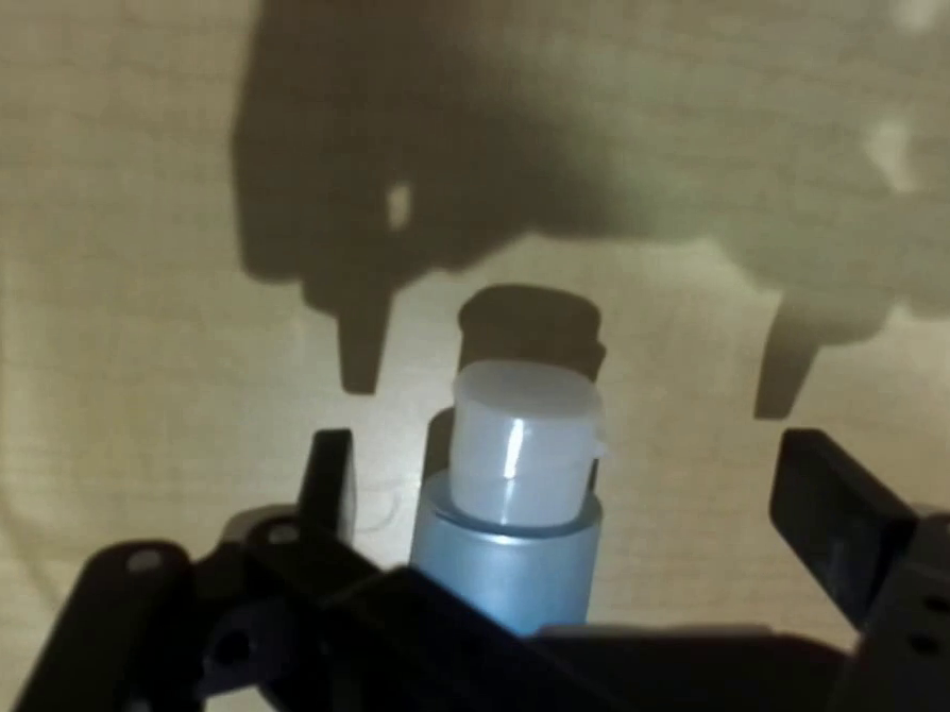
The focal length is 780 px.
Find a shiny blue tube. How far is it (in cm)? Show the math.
Pixel: (515, 570)
Edge pixels: (413, 543), (593, 569)
Span in pixels = sqrt((593 - 413)^2 + (569 - 543)^2) = 182 px
True span ≈ 4.0 cm
Distance = focal length * true span / span in pixels = 780 * 4.0 / 182 = 17.1 cm
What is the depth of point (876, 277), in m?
0.165
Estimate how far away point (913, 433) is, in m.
0.178
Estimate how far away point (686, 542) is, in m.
0.192
